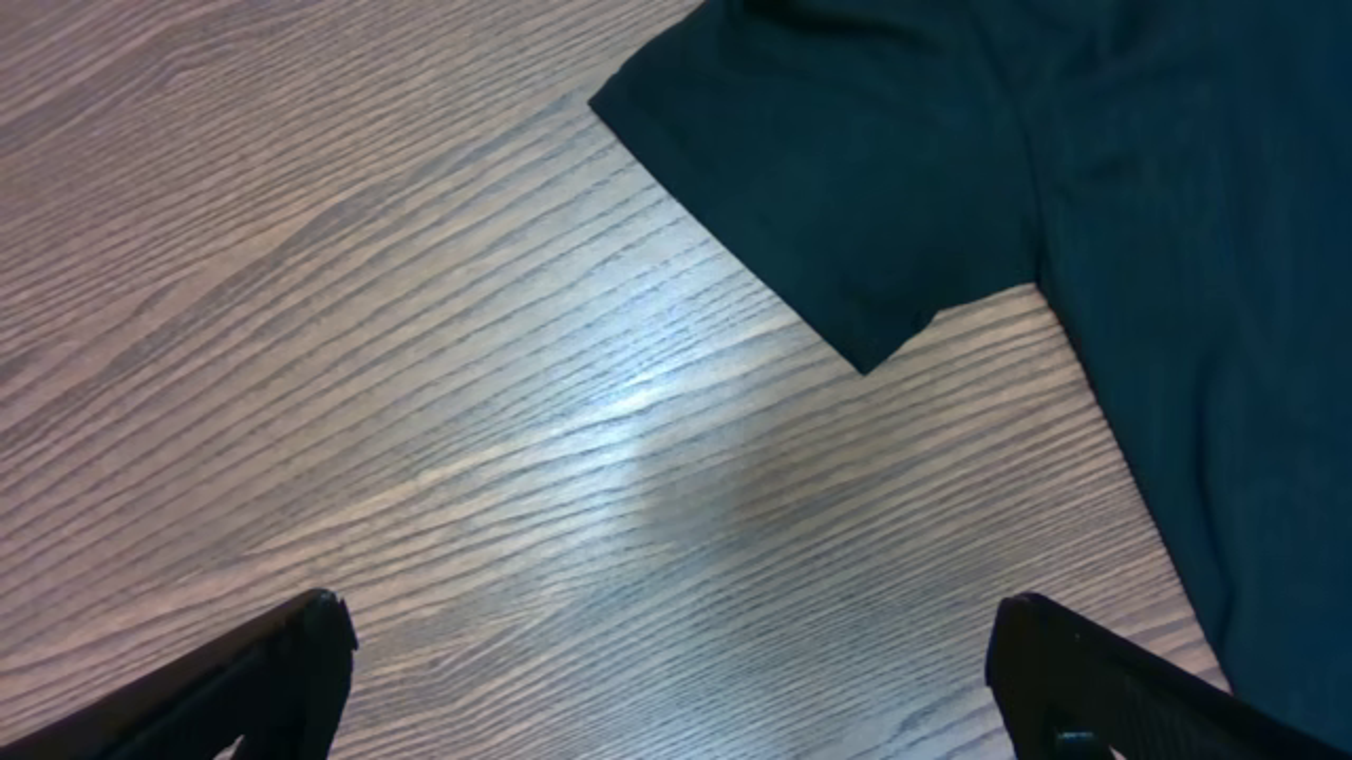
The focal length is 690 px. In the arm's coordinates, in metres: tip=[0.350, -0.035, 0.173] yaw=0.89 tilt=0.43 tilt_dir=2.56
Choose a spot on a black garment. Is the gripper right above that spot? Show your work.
Black garment: pixel (932, 150)
Where the gripper would land: (693, 463)
Offset right in the picture ≈ 0.094 m
Offset up in the picture ≈ 0.124 m
Picture right, in the arm's axes = (cos(yaw), sin(yaw)) = (cos(0.89), sin(0.89)) = (0.629, 0.777)
Picture up, in the arm's axes = (-sin(yaw), cos(yaw)) = (-0.777, 0.629)
Move = offset right × picture right + offset up × picture up = 0.094 × (0.629, 0.777) + 0.124 × (-0.777, 0.629) = (-0.037, 0.151) m
New position = tip + move = (0.350, -0.035) + (-0.037, 0.151) = (0.313, 0.116) m
Length of the move = √((-0.037)² + 0.151²) = 0.155 m
Lined up (within 0.02 m)? 0.155 ≥ 0.02, so no
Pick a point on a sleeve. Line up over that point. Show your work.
Sleeve: pixel (814, 117)
Where the gripper would land: (693, 463)
Offset right in the picture ≈ 0.048 m
Offset up in the picture ≈ 0.138 m
Picture right, in the arm's axes = (cos(yaw), sin(yaw)) = (cos(0.89), sin(0.89)) = (0.629, 0.777)
Picture up, in the arm's axes = (-sin(yaw), cos(yaw)) = (-0.777, 0.629)
Move = offset right × picture right + offset up × picture up = 0.048 × (0.629, 0.777) + 0.138 × (-0.777, 0.629) = (-0.077, 0.124) m
New position = tip + move = (0.350, -0.035) + (-0.077, 0.124) = (0.273, 0.089) m
Length of the move = √((-0.077)² + 0.124²) = 0.146 m
Lined up already (within 0.02 m)? 0.146 ≥ 0.02, so no
